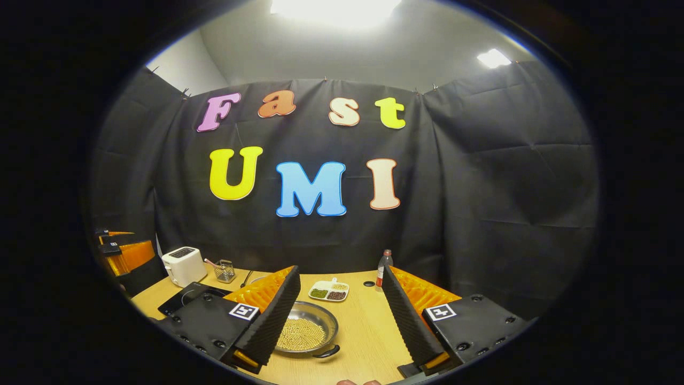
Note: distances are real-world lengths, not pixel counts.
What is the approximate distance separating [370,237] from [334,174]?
41.1 cm

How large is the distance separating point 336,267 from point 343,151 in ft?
2.24

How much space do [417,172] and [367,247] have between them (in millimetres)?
545

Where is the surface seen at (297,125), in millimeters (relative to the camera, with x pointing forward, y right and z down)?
(816, -242, -426)

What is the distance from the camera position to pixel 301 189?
0.81 metres

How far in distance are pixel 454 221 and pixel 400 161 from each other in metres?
0.47

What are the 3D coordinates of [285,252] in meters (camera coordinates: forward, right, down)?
(0.793, -0.293, 0.319)

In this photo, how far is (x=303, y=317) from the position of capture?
0.42m

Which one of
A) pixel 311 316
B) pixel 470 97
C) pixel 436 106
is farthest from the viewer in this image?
pixel 436 106

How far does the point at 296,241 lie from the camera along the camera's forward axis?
80.4 cm

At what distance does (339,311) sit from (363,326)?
12.0cm

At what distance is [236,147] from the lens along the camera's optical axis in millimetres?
751

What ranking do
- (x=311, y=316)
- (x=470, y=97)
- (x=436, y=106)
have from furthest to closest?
(x=436, y=106) → (x=470, y=97) → (x=311, y=316)

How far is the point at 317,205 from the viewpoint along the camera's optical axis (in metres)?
0.83

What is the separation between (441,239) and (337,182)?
0.70 metres

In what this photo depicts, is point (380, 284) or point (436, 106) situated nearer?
point (380, 284)

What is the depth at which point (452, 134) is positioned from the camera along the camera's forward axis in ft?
2.52

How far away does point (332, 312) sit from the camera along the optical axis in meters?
0.48

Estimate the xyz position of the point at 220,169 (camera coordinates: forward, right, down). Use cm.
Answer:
(73.2, -64.5, -16.0)

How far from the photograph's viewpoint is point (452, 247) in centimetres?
73.3

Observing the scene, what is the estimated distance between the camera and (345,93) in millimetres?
878

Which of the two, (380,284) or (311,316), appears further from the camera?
(380,284)
